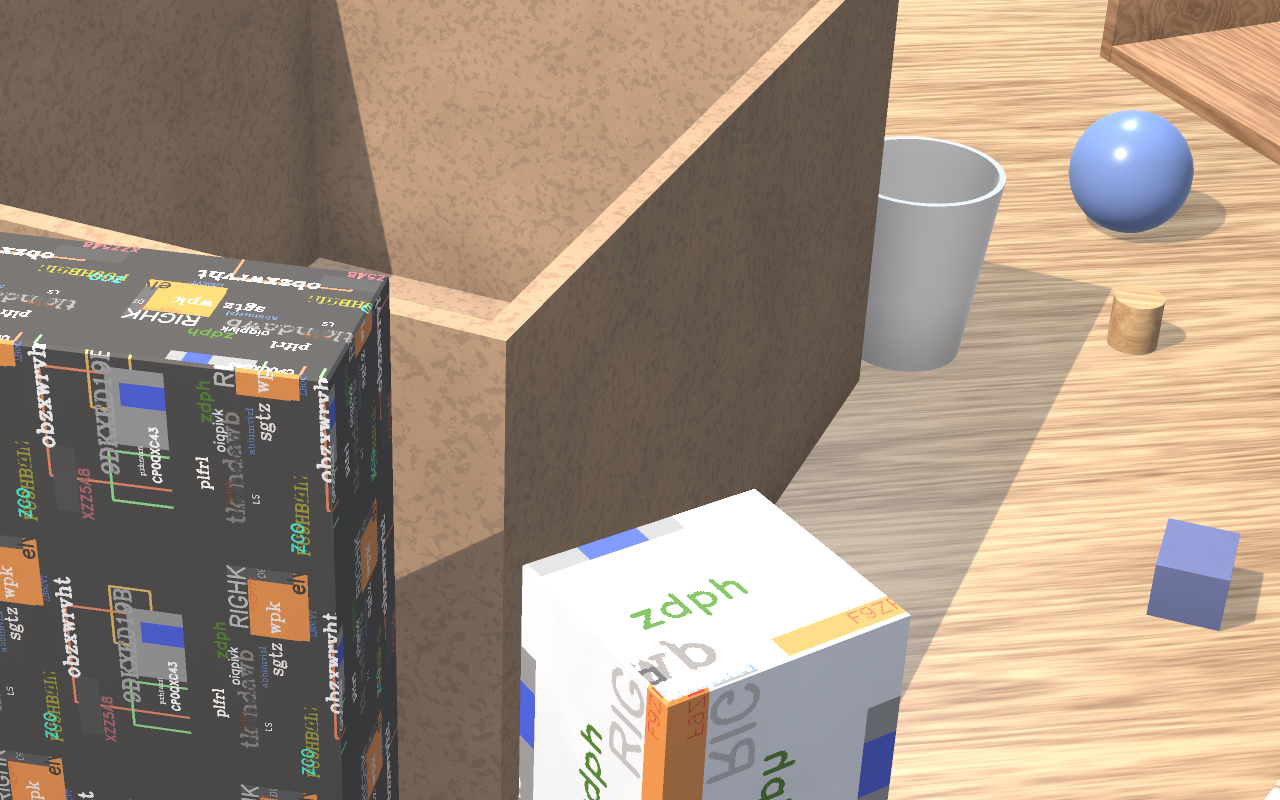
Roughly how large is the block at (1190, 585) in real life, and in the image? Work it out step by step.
Actual span ≈ 4.3 cm
Endpoints: (1182, 622), (1203, 526)
Span in pixels = √((1203 − 1182)² + (622 − 526)²) = 98 px
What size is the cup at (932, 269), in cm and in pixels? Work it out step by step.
Actual span ≈ 11.3 cm
Endpoints: (922, 370), (947, 141)
Span in pixels = √((947 − 922)² + (370 − 141)²) = 230 px
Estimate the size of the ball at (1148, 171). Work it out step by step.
Actual span ≈ 6.5 cm
Endpoints: (1069, 171), (1193, 171)
Span in pixels = 1193 − 1069 = 124 px
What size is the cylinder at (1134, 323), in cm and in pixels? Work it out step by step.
Actual span ≈ 3.4 cm
Endpoints: (1129, 353), (1141, 286)
Span in pixels = √((1141 − 1129)² + (353 − 286)²) = 68 px
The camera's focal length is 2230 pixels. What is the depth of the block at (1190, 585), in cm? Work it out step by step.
Distance from the camera = focal length × actual span ÷ span in pixels = 2230 × 4.3 ÷ 98 = 97.8 cm
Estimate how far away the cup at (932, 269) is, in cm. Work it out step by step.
Distance from the camera = focal length × actual span ÷ span in pixels = 2230 × 11.3 ÷ 230 = 109.6 cm
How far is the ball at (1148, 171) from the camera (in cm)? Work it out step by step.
Distance from the camera = focal length × actual span ÷ span in pixels = 2230 × 6.5 ÷ 124 = 116.9 cm
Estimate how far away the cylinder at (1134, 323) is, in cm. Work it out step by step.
Distance from the camera = focal length × actual span ÷ span in pixels = 2230 × 3.4 ÷ 68 = 111.5 cm
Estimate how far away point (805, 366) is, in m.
0.970
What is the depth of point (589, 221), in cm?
108.0
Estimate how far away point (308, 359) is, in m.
0.562
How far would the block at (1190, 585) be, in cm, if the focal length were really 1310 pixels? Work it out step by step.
Distance from the camera = focal length × actual span ÷ span in pixels = 1310 × 4.3 ÷ 98 = 57.5 cm
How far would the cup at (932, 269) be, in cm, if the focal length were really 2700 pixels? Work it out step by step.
Distance from the camera = focal length × actual span ÷ span in pixels = 2700 × 11.3 ÷ 230 = 132.7 cm
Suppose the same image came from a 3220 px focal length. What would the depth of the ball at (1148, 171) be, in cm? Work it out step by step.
Distance from the camera = focal length × actual span ÷ span in pixels = 3220 × 6.5 ÷ 124 = 168.8 cm
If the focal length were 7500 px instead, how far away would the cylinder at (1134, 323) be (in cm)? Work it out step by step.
Distance from the camera = focal length × actual span ÷ span in pixels = 7500 × 3.4 ÷ 68 = 375.0 cm
